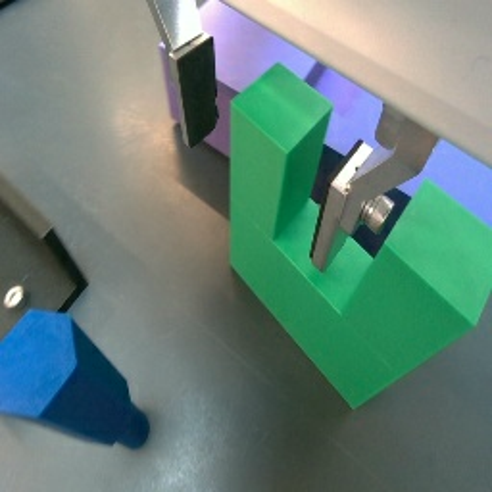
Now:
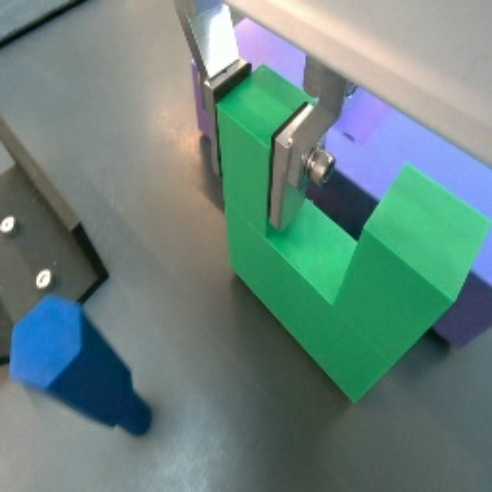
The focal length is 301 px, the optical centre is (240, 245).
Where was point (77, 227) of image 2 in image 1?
[49, 234]
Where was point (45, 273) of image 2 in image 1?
[15, 290]
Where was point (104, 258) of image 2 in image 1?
[81, 265]
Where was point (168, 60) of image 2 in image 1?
[131, 48]
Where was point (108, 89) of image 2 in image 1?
[68, 84]
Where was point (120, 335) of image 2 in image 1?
[106, 345]
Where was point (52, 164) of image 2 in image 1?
[11, 170]
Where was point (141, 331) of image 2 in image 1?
[129, 337]
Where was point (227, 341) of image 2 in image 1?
[222, 333]
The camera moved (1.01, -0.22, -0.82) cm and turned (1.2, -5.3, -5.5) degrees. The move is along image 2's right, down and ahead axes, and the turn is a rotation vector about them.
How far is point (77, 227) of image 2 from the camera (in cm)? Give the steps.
Match in image 1: (49, 234)
Lens distortion: small
Corrected for the turn = (49, 234) rotated by (-1.2, 5.3, 5.5) degrees = (88, 225)
Parallax in x = 88 - 77 = 11 px
Pixels from centre = 88 - 240 = -152 px
Depth = (focal length × move right - pixels from centre × move ahead) / parallax = (301 × 1.01 - (-152) × (-0.82)) / 11 = (304.01 - 124.64) / 11 = 179.37 / 11 = 16.3 cm
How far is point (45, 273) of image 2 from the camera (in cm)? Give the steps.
Match in image 1: (15, 290)
Lens distortion: small, but non-square pixels can throw off triangulation
Depth ≈ 19.6 cm
